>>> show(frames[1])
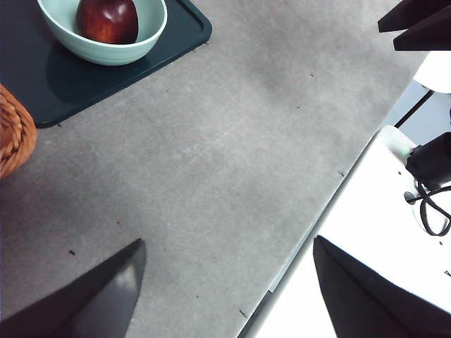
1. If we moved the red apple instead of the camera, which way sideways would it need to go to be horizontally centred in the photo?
Right
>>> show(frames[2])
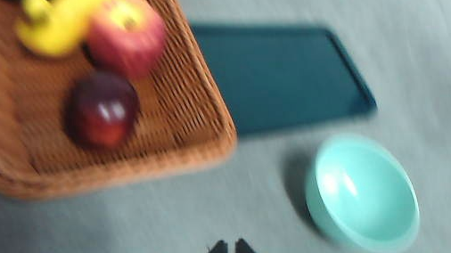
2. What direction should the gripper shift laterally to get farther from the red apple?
Right
